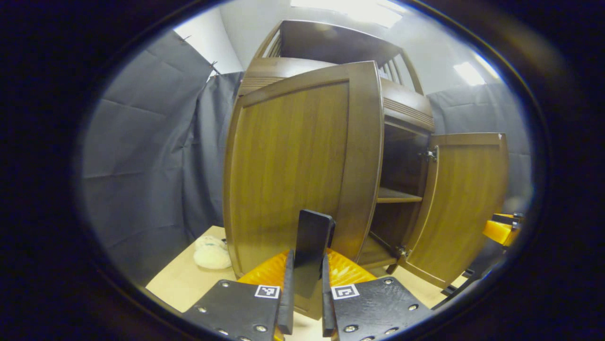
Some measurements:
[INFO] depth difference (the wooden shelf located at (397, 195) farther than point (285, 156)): 0.188 m.
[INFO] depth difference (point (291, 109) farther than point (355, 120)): 0.043 m.
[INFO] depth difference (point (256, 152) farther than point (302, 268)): 0.102 m.
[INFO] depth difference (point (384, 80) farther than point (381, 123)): 0.162 m.
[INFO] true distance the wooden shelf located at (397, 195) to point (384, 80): 0.372 m.
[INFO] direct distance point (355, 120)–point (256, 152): 0.150 m.
